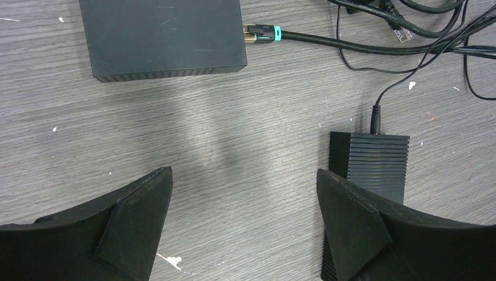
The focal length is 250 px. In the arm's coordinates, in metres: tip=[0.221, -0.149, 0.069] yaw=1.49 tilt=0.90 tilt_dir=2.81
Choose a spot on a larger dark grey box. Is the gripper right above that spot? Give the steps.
Larger dark grey box: at (155, 38)
Where the gripper would land: (223, 163)
Error right in the picture ≈ -0.051 m
Error up in the picture ≈ 0.084 m
Picture right, in the arm's axes = (cos(yaw), sin(yaw)) = (cos(1.49), sin(1.49)) = (0.081, 0.997)
Picture up, in the arm's axes = (-sin(yaw), cos(yaw)) = (-0.997, 0.081)
Move = error right × picture right + error up × picture up = -0.051 × (0.081, 0.997) + 0.084 × (-0.997, 0.081) = (-0.088, -0.044) m
Goal = tip + move = (0.221, -0.149) + (-0.088, -0.044) = (0.133, -0.193) m
Length of the move = √((-0.088)² + (-0.044)²) = 0.098 m
Lined up (within 0.02 m)? 0.098 ≥ 0.02, so no
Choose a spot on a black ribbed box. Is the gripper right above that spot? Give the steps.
Black ribbed box: at (367, 156)
Where the gripper would land: (223, 163)
Error right in the picture ≈ 0.118 m
Error up in the picture ≈ 0.006 m
Picture right, in the arm's axes = (cos(yaw), sin(yaw)) = (cos(1.49), sin(1.49)) = (0.081, 0.997)
Picture up, in the arm's axes = (-sin(yaw), cos(yaw)) = (-0.997, 0.081)
Move = error right × picture right + error up × picture up = 0.118 × (0.081, 0.997) + 0.006 × (-0.997, 0.081) = (0.004, 0.118) m
Goal = tip + move = (0.221, -0.149) + (0.004, 0.118) = (0.225, -0.031) m
Length of the move = √(0.004² + 0.118²) = 0.118 m
Lined up (within 0.02 m)? 0.118 ≥ 0.02, so no
